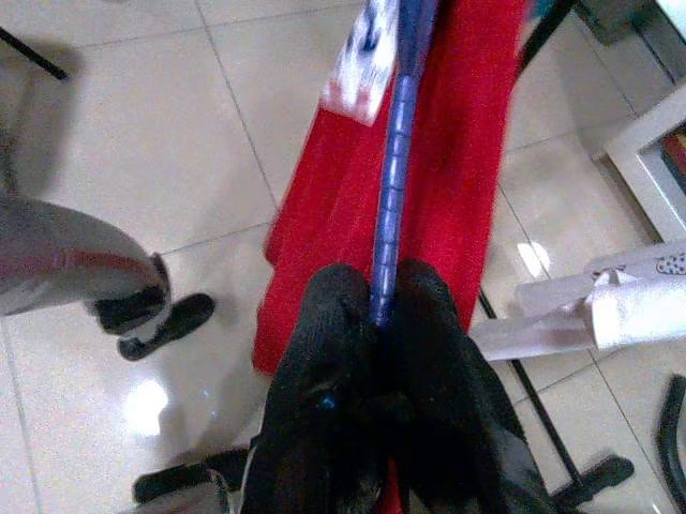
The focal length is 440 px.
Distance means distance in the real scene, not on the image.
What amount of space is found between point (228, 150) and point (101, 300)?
54.3 centimetres

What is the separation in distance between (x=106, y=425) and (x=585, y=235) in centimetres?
107.0

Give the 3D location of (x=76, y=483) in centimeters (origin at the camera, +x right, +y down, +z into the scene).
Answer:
(-42.8, 37.2, 70.0)

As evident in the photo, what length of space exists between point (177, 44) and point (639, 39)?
129.8 centimetres

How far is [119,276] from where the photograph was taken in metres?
0.436

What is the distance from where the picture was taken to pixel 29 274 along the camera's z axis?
1.030 ft

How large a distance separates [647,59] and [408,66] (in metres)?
1.554

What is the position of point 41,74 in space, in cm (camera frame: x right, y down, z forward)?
(-65.2, -38.8, 94.0)

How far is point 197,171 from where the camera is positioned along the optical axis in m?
0.904

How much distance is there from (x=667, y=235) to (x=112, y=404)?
125.5cm

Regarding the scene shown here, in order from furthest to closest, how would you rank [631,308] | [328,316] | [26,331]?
[26,331], [631,308], [328,316]

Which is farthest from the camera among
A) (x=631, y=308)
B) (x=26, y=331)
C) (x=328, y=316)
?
(x=26, y=331)

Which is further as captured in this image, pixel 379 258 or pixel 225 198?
pixel 225 198

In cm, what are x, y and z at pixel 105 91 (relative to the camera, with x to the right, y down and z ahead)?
(-51.6, -35.3, 94.5)

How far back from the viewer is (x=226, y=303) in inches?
32.49

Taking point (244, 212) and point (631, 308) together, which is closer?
point (631, 308)

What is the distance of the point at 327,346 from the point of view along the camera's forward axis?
0.215 ft

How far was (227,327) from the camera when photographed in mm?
812

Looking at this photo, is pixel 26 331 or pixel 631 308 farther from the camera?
pixel 26 331

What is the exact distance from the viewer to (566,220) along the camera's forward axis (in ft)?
3.358

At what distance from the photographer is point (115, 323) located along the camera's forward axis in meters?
0.485

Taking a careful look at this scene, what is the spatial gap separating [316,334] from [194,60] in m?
1.111

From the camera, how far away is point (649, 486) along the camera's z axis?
85.2cm
